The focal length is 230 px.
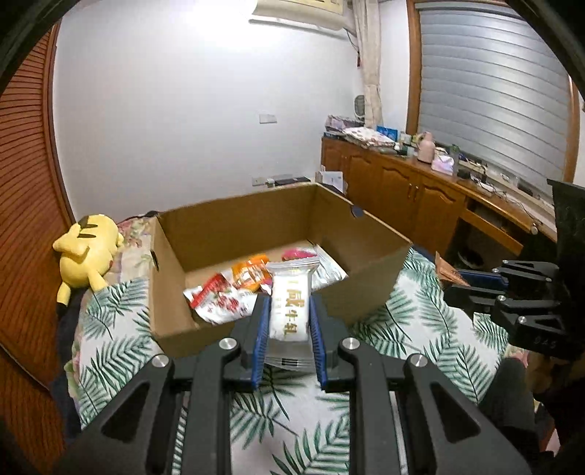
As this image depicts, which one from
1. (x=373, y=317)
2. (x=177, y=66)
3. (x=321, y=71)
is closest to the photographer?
(x=373, y=317)

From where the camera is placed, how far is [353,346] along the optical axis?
0.250 ft

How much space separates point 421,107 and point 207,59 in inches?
72.34

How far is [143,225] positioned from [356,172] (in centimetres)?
168.0

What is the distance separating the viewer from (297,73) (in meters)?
1.658

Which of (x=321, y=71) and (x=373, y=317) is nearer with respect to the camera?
(x=373, y=317)

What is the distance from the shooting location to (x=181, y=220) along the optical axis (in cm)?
33.4

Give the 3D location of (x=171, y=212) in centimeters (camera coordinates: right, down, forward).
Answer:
(-18.9, -4.9, 31.9)

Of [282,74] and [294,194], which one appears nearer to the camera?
[294,194]

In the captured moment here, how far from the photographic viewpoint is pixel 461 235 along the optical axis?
122.0 centimetres

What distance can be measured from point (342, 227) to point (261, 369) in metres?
0.329

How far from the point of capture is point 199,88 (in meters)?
1.387

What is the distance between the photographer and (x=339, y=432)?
17.4 centimetres

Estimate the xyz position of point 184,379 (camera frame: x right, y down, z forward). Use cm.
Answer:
(-3.8, 4.9, 6.3)

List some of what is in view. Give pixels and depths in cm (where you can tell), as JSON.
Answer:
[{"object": "palm-leaf cover", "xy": [421, 329], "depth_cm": 28.6}, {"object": "yellow plush toy", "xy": [86, 248]}, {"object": "white snack packet", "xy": [291, 303], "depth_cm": 11.8}, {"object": "open cardboard box", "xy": [366, 289], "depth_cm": 25.2}]

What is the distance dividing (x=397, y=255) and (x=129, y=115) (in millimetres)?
1974

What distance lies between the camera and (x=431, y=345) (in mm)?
260

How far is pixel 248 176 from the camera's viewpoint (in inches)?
80.18
